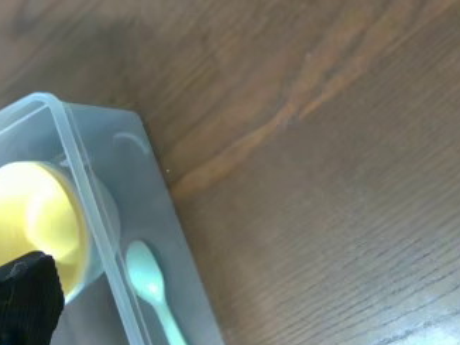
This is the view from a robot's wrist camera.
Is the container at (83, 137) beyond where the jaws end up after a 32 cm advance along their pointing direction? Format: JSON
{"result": false}
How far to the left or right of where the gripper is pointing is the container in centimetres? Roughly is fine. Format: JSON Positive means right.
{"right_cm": -13}
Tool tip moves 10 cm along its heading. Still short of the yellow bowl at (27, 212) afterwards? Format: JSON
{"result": true}
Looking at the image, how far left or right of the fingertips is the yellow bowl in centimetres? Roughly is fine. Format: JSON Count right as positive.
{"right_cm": -19}
